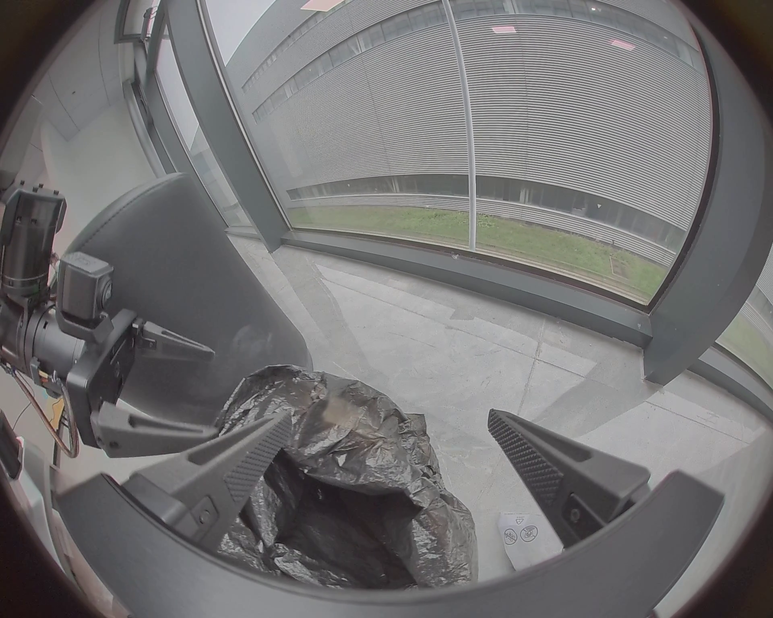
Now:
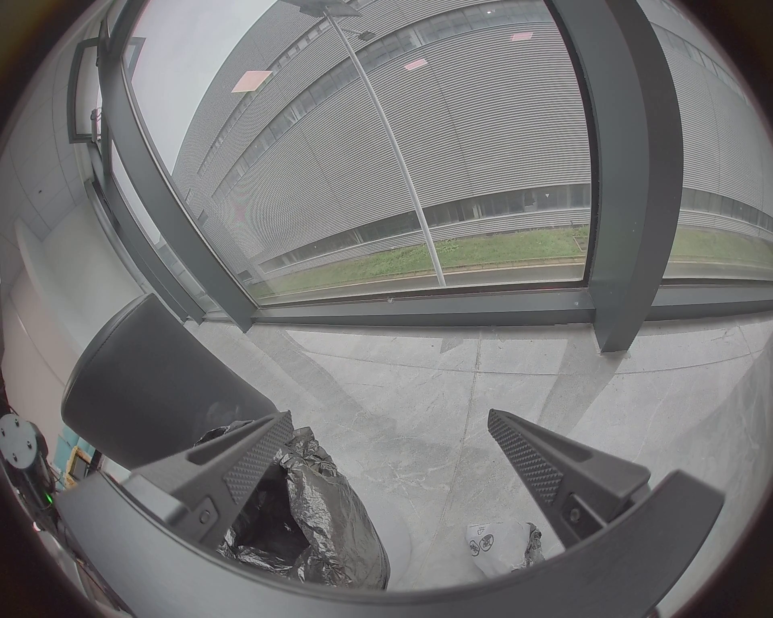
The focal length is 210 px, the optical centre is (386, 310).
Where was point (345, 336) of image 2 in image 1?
[393, 281]
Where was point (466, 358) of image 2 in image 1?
[527, 341]
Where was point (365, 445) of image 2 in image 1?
[406, 406]
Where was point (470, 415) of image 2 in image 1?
[524, 401]
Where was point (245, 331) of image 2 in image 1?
[272, 251]
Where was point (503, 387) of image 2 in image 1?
[559, 382]
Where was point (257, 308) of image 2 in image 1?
[290, 229]
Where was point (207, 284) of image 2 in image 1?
[241, 193]
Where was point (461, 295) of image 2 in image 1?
[534, 276]
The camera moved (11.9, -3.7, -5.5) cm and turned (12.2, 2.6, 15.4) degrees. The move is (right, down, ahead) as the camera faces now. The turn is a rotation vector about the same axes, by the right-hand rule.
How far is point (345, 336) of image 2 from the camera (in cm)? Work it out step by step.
Same point in image 1: (393, 281)
Lens distortion: small
With the camera's turn undone = (393, 281) rotated by (-12.2, -2.6, -15.4) degrees = (382, 326)
Parallax in x = 382 − 345 = 37 px
Pixels from centre = 382 − 386 = -4 px
Depth = (focal length × move right − pixels from centre × move ahead) ÷ parallax = (210 × 11.9 − (-4) × (-5.5)) ÷ 37 = (2499 − 22) ÷ 37 = 2477 ÷ 37 = 66.9 cm
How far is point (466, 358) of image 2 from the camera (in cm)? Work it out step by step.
Same point in image 1: (527, 341)
Lens distortion: too large to triangulate
Depth ≈ 43.9 cm
